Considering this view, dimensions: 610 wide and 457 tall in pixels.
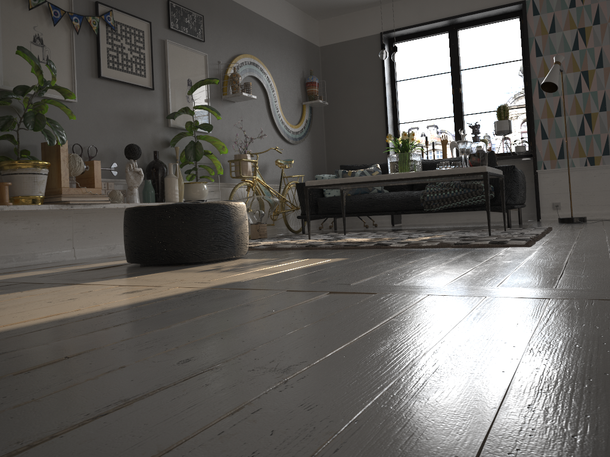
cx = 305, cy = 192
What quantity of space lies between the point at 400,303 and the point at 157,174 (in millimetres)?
3376

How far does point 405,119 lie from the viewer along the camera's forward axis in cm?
3900

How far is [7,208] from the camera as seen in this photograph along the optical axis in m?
3.13

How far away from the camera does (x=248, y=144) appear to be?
18.4 ft

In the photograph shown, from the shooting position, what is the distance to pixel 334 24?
24.6 ft

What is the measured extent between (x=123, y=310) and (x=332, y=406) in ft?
3.31

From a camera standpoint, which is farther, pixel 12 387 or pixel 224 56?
pixel 224 56

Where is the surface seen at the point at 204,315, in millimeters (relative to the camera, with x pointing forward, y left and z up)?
(1374, 263, -320)

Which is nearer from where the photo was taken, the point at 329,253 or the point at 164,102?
the point at 329,253

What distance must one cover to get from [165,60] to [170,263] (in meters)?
2.59

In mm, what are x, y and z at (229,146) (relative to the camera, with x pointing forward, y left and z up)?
(5573, 803, 492)

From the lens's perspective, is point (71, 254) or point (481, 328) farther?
point (71, 254)

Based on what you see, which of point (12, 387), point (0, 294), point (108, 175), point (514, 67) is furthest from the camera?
point (514, 67)

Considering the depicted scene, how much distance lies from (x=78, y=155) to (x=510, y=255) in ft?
10.1

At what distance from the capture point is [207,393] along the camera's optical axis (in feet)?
2.54

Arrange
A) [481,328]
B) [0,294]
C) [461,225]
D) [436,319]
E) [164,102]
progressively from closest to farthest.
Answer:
[481,328]
[436,319]
[0,294]
[164,102]
[461,225]

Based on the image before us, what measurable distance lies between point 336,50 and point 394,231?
11.3 ft

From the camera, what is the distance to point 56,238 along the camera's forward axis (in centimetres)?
373

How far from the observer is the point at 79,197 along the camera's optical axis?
356 centimetres

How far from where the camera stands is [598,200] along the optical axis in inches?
232

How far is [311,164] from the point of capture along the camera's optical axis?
7.18 metres

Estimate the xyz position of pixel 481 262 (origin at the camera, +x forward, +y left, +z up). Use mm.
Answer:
(2242, -749, -299)

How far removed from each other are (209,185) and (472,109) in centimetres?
3434
